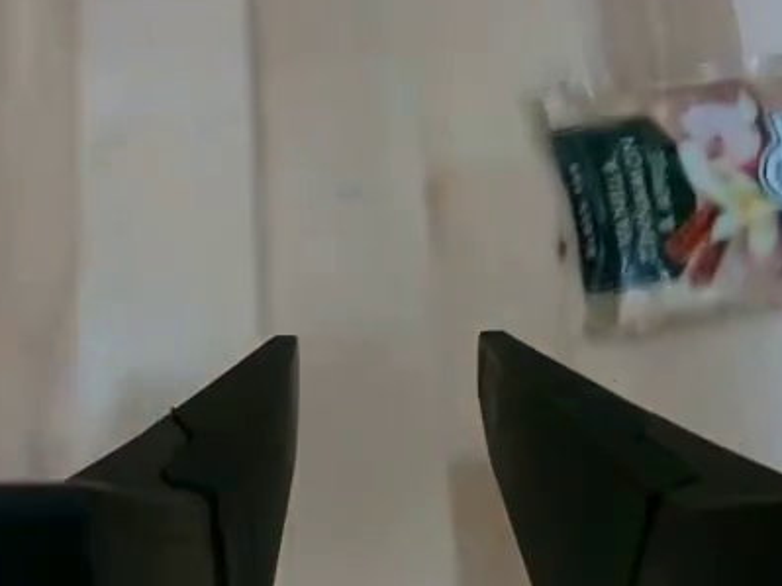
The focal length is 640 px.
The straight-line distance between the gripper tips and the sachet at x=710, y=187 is 10.3 cm.
